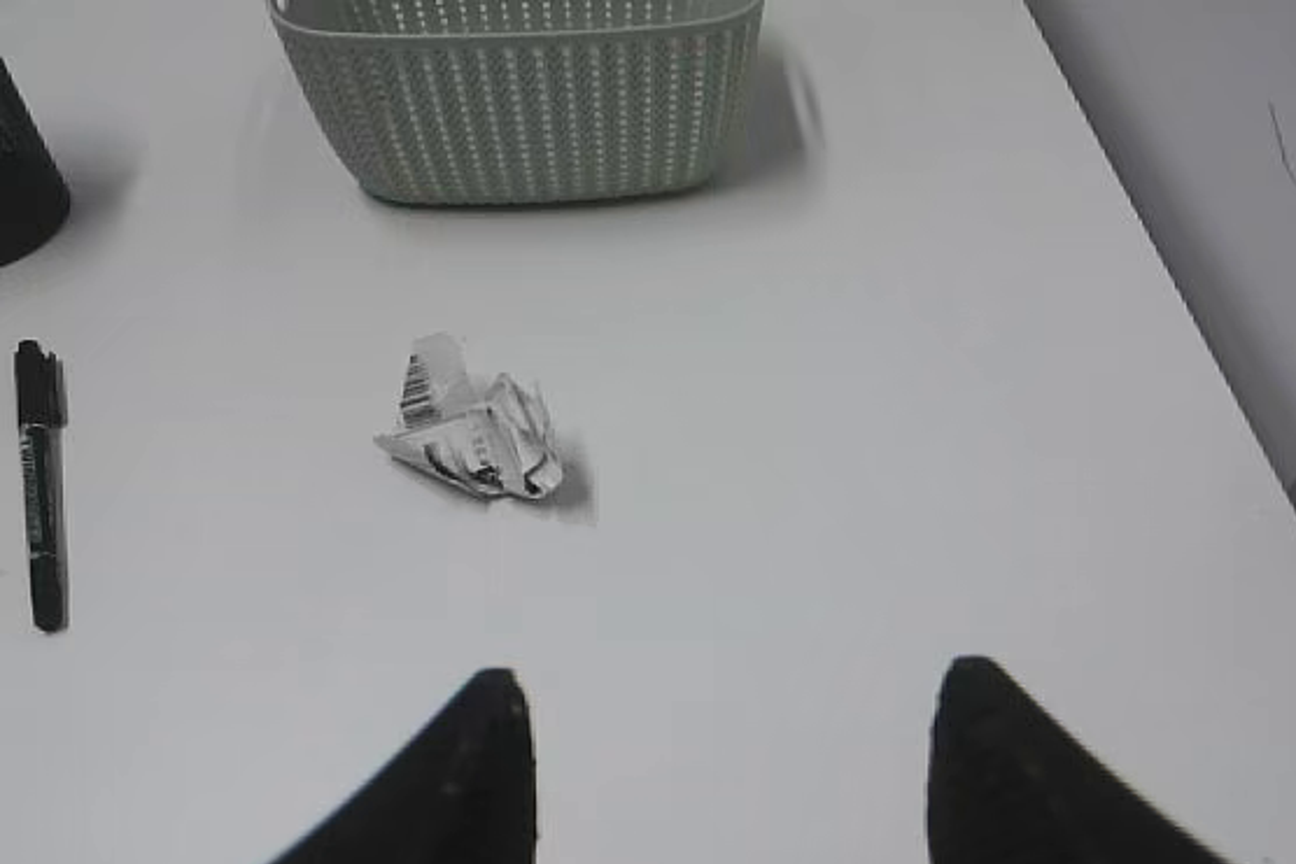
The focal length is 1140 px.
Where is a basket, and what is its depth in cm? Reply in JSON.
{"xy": [453, 103], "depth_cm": 47.6}
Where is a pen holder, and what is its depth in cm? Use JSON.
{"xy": [33, 192], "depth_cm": 49.4}
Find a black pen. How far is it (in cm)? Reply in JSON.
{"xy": [38, 378], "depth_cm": 44.6}
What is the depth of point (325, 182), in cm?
53.3
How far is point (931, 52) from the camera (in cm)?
61.9
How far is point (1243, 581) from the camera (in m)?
0.41
